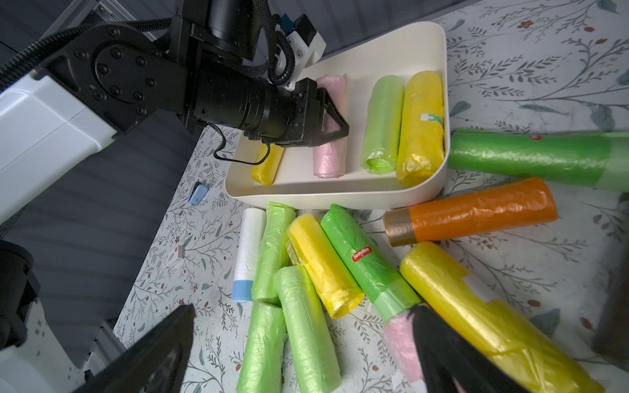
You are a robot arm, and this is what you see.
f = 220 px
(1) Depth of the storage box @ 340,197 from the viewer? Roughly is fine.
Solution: 0.29 m.
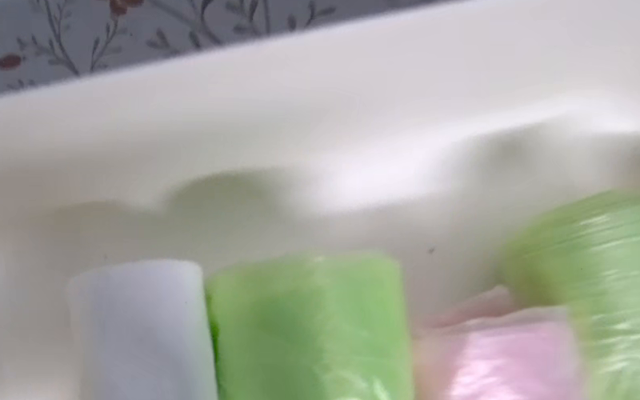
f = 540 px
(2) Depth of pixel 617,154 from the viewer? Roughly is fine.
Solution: 0.24 m.
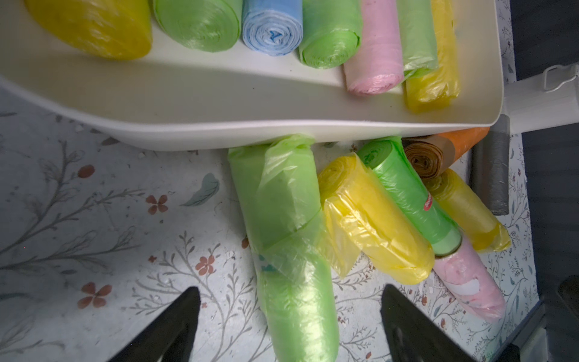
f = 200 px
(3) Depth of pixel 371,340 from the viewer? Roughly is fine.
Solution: 0.21 m.
